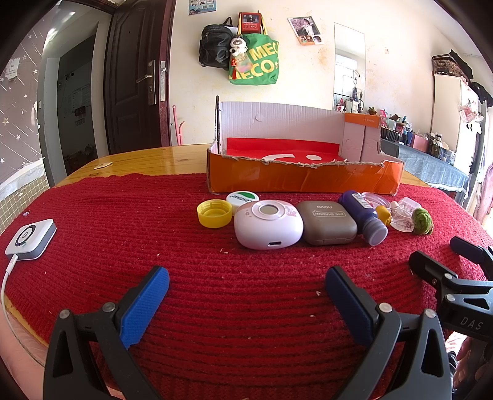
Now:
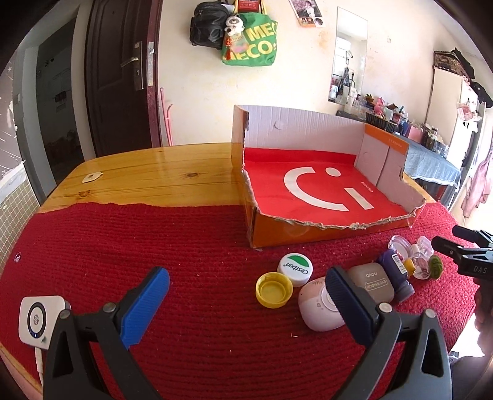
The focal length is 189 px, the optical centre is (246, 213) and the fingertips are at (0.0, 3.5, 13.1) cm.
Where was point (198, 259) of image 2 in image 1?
[164, 199]
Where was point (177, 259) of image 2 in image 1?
[148, 199]
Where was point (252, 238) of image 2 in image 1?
[209, 182]
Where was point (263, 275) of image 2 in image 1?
[208, 201]
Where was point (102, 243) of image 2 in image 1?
[97, 194]
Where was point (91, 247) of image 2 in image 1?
[88, 197]
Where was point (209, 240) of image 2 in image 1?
[178, 189]
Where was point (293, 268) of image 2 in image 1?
[238, 198]
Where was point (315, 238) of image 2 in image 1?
[274, 187]
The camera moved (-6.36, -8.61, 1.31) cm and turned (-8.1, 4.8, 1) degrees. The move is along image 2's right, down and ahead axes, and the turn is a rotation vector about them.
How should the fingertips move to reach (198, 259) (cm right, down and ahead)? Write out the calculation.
In image 1: (164, 199)
Lens distortion: small
Without the rotation = (164, 199) rotated by (8.1, -4.8, -1) degrees = (142, 172)
Parallax in y = 172 − 259 = -87 px
Pixels from centre = 172 − 213 = -41 px
Depth = (focal length × move down − pixels from centre × move ahead) ÷ parallax = (189 × (-8.61) − (-41) × 1.31) ÷ (-87) = (-1627.29 − (-53.71)) ÷ (-87) = -1573.58 ÷ (-87) = 18.1 cm
Right of the camera ≈ -4.9 cm
Down from the camera ≈ 4.7 cm
From the fingertips = (right, down, depth) − fingertips = (-4.9, 4.7, 18.1) − (0.0, 3.5, 13.1) = (-4.9, 1.2, 5.0) cm
Between the fingers? no
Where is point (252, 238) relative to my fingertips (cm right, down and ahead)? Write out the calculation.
In image 1: (209, 182)
Lens distortion: small
Without the rotation = (209, 182) rotated by (8.1, -4.8, -1) degrees = (190, 154)
Parallax in y = 154 − 238 = -84 px
Pixels from centre = 154 − 213 = -59 px
Depth = (focal length × move down − pixels from centre × move ahead) ÷ parallax = (189 × (-8.61) − (-59) × 1.31) ÷ (-84) = (-1627.29 − (-77.29)) ÷ (-84) = -1550 ÷ (-84) = 18.5 cm
Right of the camera = (x − centre x) × depth ÷ focal length = (252 − 246) × 18.5 ÷ 189 = 0.6 cm
Down from the camera = (y − centre y) × depth ÷ focal length = (238 − 213) × 18.5 ÷ 189 = 2.4 cm
From the fingertips = (right, down, depth) − fingertips = (0.6, 2.4, 18.5) − (0.0, 3.5, 13.1) = (0.6, -1.1, 5.4) cm
Between the fingers? no
